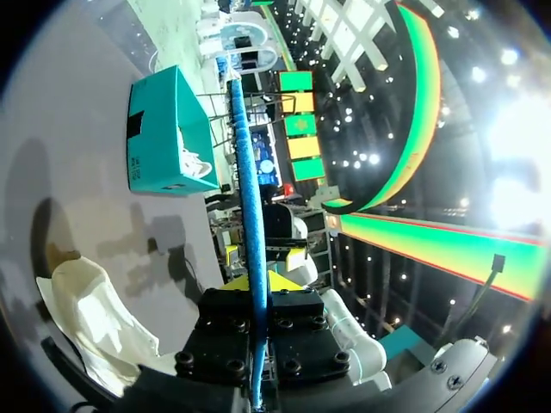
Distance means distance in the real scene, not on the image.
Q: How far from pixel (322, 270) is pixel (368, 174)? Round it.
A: 13 feet
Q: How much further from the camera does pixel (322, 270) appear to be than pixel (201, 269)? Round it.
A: 6 feet
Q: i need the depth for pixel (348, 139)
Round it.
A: 18 feet
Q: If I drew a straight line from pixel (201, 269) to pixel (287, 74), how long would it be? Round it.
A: 23 feet
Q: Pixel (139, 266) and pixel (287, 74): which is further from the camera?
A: pixel (287, 74)
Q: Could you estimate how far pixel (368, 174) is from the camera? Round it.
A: 17 feet
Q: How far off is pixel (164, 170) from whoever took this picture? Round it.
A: 1 foot
